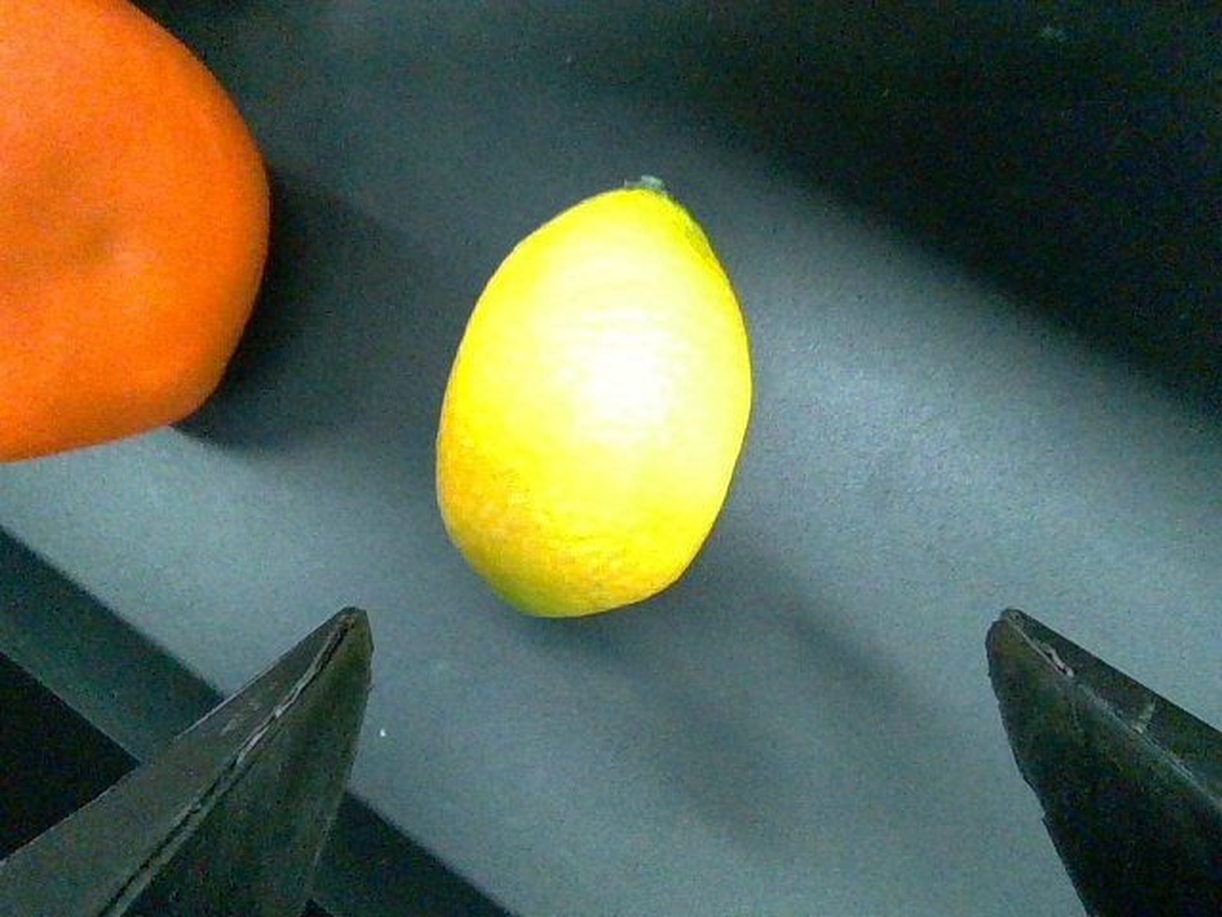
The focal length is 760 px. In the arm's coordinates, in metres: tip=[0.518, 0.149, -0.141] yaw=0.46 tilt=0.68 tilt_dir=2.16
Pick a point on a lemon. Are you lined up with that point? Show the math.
Lemon: at (594, 402)
Going straight down, the gripper lands at: (674, 616)
Error right in the picture ~ -0.013 m
Error up in the picture ~ 0.037 m
Picture right, in the arm's axes = (cos(yaw), sin(yaw)) = (cos(0.46), sin(0.46)) = (0.896, 0.444)
Picture up, in the arm's axes = (-sin(yaw), cos(yaw)) = (-0.444, 0.896)
Move = error right * picture right + error up * picture up = -0.013 * (0.896, 0.444) + 0.037 * (-0.444, 0.896) = (-0.028, 0.027) m
Goal = tip + move = (0.518, 0.149) + (-0.028, 0.027) = (0.490, 0.176) m
Distance to move = sqrt((-0.028)**2 + 0.027**2) = 0.039 m
Lined up (within 0.02 m)? 0.039 >= 0.02, so no
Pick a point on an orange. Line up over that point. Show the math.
Orange: at (98, 230)
Going straight down, the gripper lands at: (674, 616)
Error right in the picture ~ -0.096 m
Error up in the picture ~ 0.064 m
Picture right, in the arm's axes = (cos(yaw), sin(yaw)) = (cos(0.46), sin(0.46)) = (0.896, 0.444)
Picture up, in the arm's axes = (-sin(yaw), cos(yaw)) = (-0.444, 0.896)
Move = error right * picture right + error up * picture up = -0.096 * (0.896, 0.444) + 0.064 * (-0.444, 0.896) = (-0.114, 0.015) m
Goal = tip + move = (0.518, 0.149) + (-0.114, 0.015) = (0.404, 0.164) m
Distance to move = sqrt((-0.114)**2 + 0.015**2) = 0.115 m
Lined up before moving (within 0.02 m)? 0.115 >= 0.02, so no
